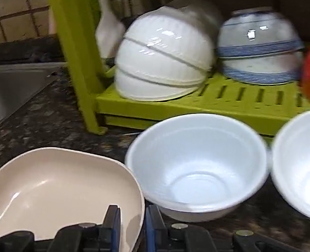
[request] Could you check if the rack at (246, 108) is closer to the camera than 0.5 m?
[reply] yes
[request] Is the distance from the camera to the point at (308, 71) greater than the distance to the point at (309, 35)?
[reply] no
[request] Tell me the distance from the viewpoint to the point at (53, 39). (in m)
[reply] approximately 0.734 m
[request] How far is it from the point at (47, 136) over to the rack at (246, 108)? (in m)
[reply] approximately 0.294 m
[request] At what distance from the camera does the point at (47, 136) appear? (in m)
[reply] approximately 0.440 m
